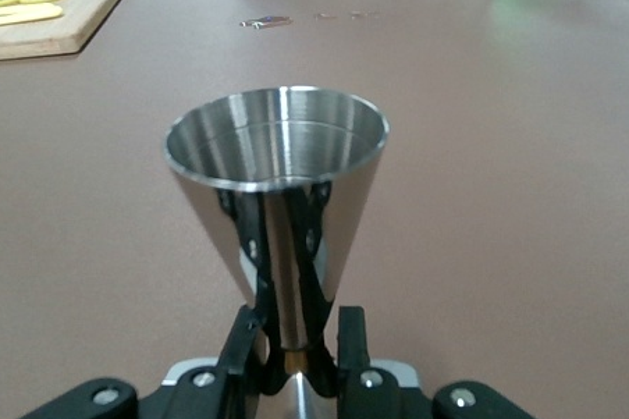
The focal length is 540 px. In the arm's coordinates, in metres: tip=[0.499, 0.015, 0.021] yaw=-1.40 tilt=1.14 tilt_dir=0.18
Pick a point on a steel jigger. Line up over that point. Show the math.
Steel jigger: pixel (280, 170)
Spot straight below the gripper: (300, 337)
Offset right in the picture ~ 0.001 m
Offset up in the picture ~ -0.002 m
Picture right, in the arm's axes = (cos(yaw), sin(yaw)) = (cos(-1.40), sin(-1.40)) = (0.170, -0.985)
Picture up, in the arm's axes = (-sin(yaw), cos(yaw)) = (0.985, 0.170)
Move = offset right * picture right + offset up * picture up = 0.001 * (0.170, -0.985) + (-0.002) * (0.985, 0.170) = (-0.002, -0.001) m
New position = tip + move = (0.499, 0.015) + (-0.002, -0.001) = (0.497, 0.014) m
Length of the move = sqrt((-0.002)**2 + (-0.001)**2) = 0.002 m
Already lined up (within 0.02 m)? 0.002 < 0.02, so yes
